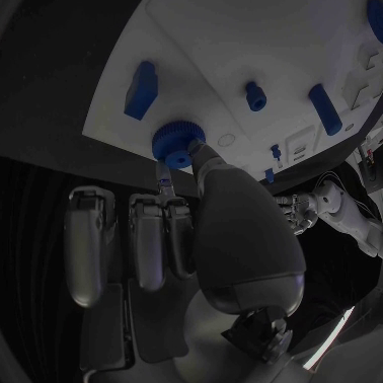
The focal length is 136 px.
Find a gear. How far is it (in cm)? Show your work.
Position in the image: (171, 140)
Edges: (165, 162), (189, 122)
Span in the image = √((189 - 165)² + (162 - 122)²) = 47 px
Physical span ≈ 4.4 cm
Depth = focal length · physical span / span in the image = 136 · 4.4 / 47 = 12.7 cm
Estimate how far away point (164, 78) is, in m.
0.087
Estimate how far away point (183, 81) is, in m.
0.092
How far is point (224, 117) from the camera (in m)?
0.133
